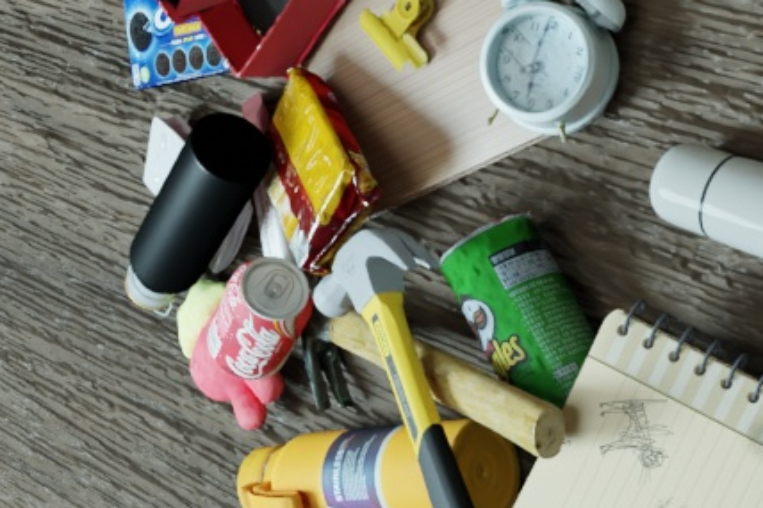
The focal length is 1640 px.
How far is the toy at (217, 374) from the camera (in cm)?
130.5
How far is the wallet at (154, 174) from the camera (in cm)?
131.5
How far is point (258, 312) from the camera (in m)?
1.186
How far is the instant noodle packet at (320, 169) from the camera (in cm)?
116.2
